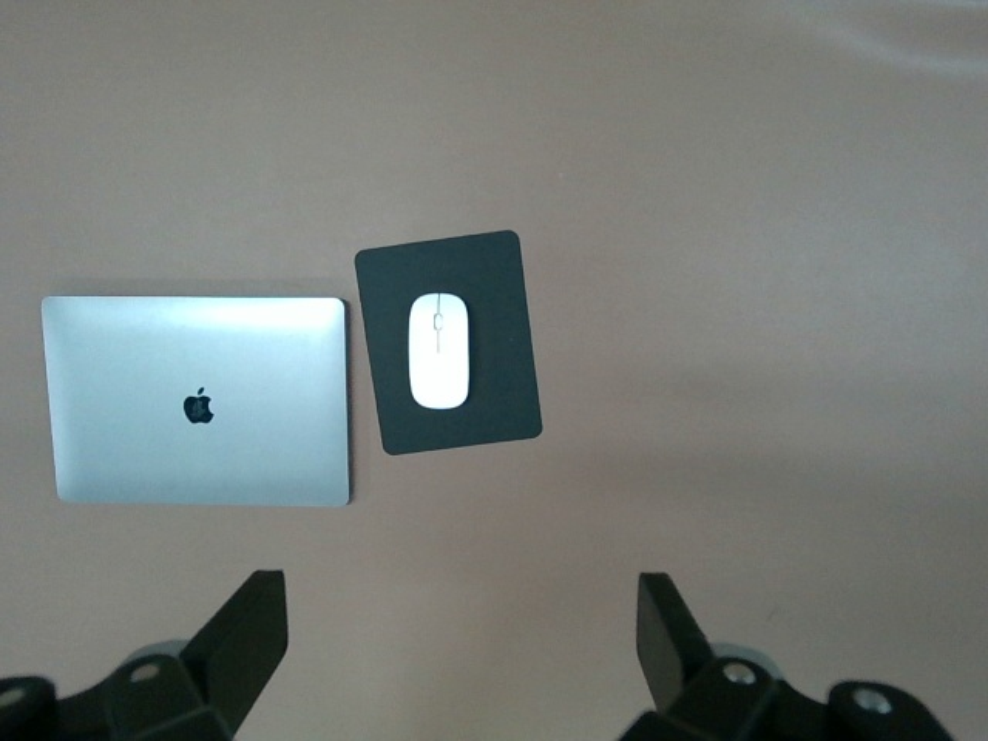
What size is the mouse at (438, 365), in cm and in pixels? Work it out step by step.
Actual size ~ 11.3 cm
Edge pixels: (438, 294), (438, 408)
Size in the image = 408 - 294 = 114 px
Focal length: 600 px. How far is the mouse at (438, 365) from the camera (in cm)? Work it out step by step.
Distance = focal length * actual size / size in the image = 600 * 11.3 / 114 = 59.5 cm
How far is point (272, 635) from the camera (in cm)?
14.3
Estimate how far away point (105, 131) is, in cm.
57.9
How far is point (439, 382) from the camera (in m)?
0.59
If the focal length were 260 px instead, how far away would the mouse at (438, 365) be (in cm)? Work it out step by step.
Distance = focal length * actual size / size in the image = 260 * 11.3 / 114 = 25.8 cm
